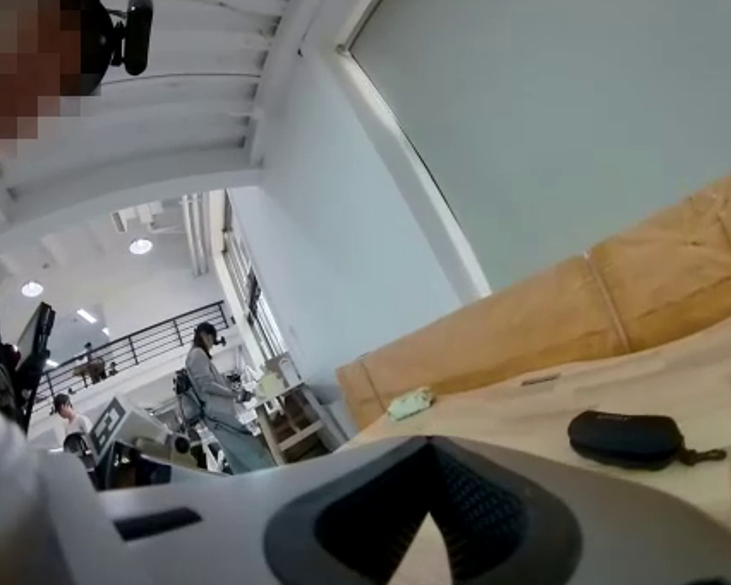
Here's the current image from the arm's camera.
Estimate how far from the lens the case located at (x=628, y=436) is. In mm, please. I'd estimate 180 mm.
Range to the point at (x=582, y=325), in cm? I'd estimate 48.9 cm.
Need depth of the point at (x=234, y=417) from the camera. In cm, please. Estimated at 168.2 cm.
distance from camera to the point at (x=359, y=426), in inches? Roughly 62.9 in.
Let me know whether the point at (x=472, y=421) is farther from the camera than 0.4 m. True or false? true
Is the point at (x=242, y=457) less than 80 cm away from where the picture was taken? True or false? false
